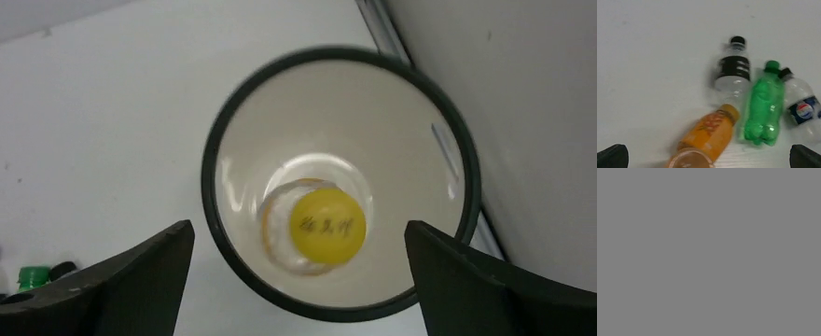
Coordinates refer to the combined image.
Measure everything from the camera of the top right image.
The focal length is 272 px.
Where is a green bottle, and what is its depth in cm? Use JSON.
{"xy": [762, 106], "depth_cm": 47.1}
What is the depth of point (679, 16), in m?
0.514
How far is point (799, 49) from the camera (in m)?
0.580
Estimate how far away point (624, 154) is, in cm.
14.8
